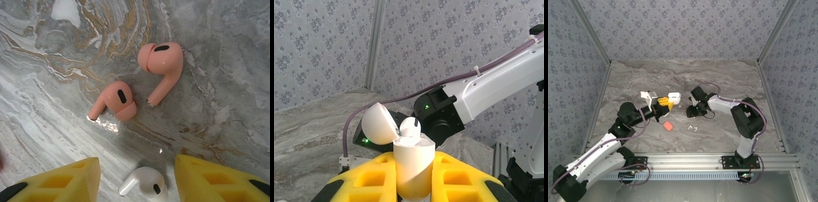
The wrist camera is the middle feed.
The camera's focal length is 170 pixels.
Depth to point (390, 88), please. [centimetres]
86.4
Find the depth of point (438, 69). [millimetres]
730
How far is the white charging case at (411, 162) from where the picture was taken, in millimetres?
76
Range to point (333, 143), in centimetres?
49.7
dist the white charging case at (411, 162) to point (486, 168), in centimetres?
59.6
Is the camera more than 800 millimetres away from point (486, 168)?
Nope
